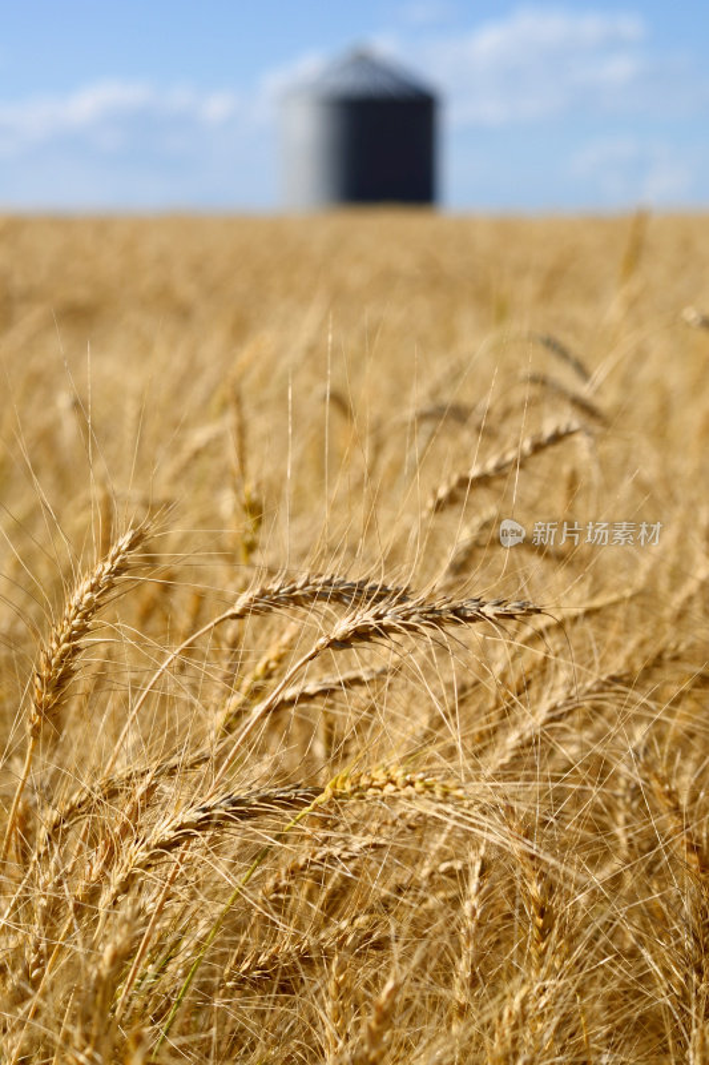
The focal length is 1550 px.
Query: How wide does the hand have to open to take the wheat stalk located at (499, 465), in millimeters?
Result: Close to 11mm.
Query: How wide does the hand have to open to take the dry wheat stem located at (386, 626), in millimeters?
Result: Close to 13mm.
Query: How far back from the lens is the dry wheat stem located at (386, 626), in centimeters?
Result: It's roughly 61.7cm from the lens.
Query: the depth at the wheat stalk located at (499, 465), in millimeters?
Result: About 806mm from the camera.
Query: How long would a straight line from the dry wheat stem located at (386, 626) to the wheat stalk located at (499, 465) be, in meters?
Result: 0.211m
